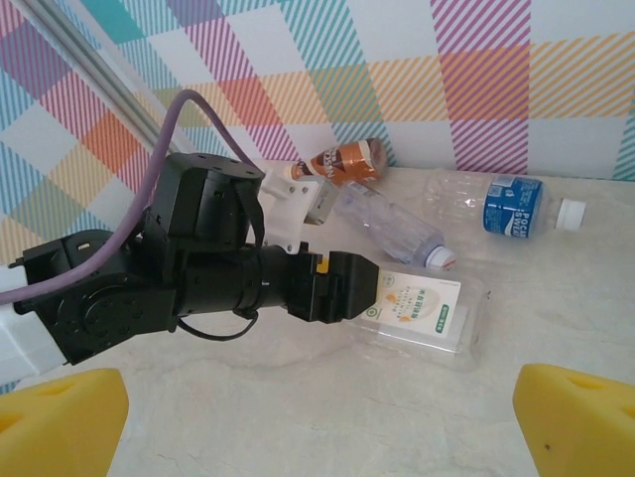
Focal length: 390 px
Q: If the white cap at pixel column 441, row 258 were slid sideways to the farther side edge of the photo, which edge would it reach, right or left?
A: left
Q: Were the white label at pixel column 418, row 304 moved across to the gripper's other side, would it appear right of the gripper in the image?
A: no
Q: If this photo were printed on thin paper and viewed from the front, which side would the white cap at pixel column 441, row 258 be on, right or left?
A: right
